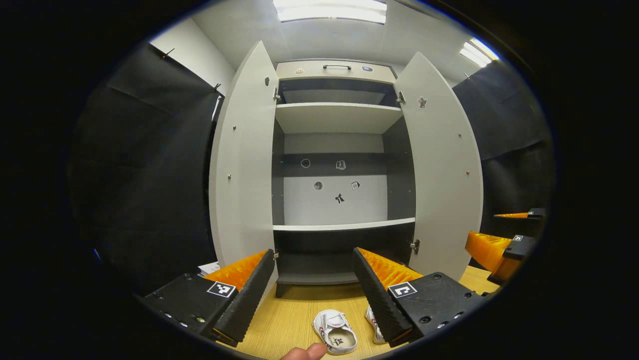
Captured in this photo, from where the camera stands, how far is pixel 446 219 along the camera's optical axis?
0.299 meters

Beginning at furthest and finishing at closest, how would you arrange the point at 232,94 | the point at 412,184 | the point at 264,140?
1. the point at 412,184
2. the point at 264,140
3. the point at 232,94

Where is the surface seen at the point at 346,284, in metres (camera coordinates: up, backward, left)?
(-0.464, -0.518, -0.112)

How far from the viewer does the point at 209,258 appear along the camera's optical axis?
738 mm

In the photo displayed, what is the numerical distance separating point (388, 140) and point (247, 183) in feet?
2.052

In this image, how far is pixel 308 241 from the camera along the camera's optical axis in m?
0.661

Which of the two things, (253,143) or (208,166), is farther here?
(208,166)

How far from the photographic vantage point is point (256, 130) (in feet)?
1.146

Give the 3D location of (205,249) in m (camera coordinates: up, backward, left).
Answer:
(-0.473, -0.731, 0.703)

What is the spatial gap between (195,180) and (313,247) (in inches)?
31.34

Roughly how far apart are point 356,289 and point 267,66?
935mm

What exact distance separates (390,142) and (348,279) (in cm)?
63.5

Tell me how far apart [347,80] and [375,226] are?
2.060 ft

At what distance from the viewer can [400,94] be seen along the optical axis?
0.460 meters

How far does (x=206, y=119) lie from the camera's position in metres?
0.802

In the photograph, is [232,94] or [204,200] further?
[204,200]

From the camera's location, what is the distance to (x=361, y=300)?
397mm

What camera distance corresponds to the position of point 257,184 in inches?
14.28

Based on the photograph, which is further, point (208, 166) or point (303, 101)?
point (208, 166)

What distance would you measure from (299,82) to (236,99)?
1.394 feet

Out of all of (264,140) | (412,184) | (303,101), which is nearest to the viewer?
(264,140)

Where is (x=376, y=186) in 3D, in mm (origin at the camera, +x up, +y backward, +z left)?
(-20, -713, -272)

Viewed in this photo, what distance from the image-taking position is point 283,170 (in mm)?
708
